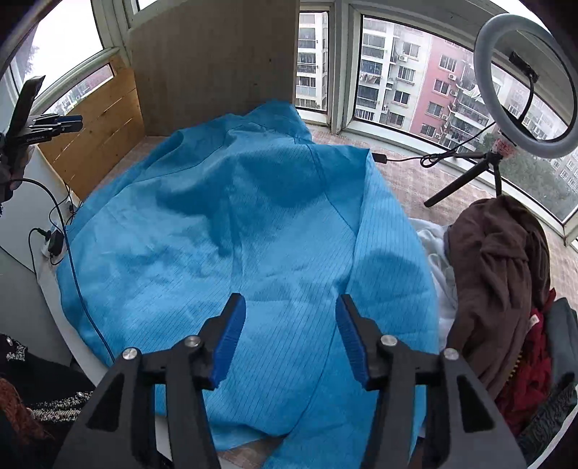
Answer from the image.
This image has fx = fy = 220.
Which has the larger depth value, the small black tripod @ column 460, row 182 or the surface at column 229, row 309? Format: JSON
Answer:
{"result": "small black tripod @ column 460, row 182"}
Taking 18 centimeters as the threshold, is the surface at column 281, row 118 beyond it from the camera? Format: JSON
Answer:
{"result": true}
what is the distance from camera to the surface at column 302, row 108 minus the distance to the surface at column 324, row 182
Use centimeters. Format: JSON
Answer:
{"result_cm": 17.3}
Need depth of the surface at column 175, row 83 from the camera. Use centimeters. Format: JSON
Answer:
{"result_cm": 39.5}
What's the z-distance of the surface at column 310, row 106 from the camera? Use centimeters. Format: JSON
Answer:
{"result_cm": 47.7}
